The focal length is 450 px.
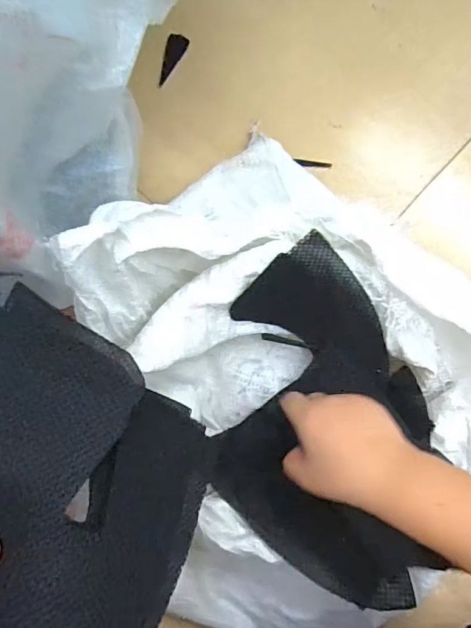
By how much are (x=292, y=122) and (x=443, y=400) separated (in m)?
0.370

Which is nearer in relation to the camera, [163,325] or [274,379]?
[163,325]

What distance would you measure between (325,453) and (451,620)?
0.884 feet

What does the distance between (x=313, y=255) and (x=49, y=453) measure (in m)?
0.244

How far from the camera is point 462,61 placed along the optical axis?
21.23 inches

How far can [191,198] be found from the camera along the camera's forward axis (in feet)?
1.586

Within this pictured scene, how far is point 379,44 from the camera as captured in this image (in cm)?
54.5

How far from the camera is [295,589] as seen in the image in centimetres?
42.9

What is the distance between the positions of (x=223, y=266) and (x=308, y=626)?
1.148ft

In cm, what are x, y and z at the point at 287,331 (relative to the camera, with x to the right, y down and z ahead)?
(5.4, 1.9, 46.1)

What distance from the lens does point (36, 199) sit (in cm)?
31.8

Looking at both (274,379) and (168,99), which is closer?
(274,379)

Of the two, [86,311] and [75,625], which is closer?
[75,625]

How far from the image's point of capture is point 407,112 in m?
0.539

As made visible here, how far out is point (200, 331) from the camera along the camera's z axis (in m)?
0.403

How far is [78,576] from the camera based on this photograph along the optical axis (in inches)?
9.99

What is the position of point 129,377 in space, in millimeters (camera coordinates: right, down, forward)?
(-71, 43, 299)

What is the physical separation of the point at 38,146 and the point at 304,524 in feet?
1.221

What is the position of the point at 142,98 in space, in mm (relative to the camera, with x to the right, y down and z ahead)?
(-119, -274, 569)

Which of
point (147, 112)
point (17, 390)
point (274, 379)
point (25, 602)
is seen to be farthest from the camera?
point (147, 112)

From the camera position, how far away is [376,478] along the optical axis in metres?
0.313

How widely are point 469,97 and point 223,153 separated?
0.303 metres

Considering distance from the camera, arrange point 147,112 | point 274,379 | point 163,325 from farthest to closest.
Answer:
point 147,112 > point 274,379 > point 163,325
